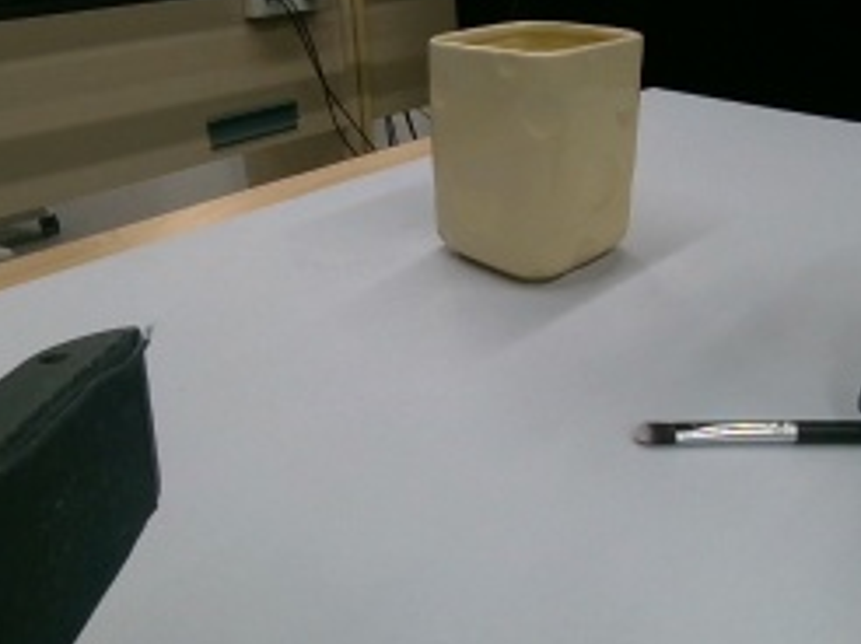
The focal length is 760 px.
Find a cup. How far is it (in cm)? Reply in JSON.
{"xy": [533, 82], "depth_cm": 31.8}
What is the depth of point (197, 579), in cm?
21.7
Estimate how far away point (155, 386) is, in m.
0.307
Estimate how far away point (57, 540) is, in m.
0.071
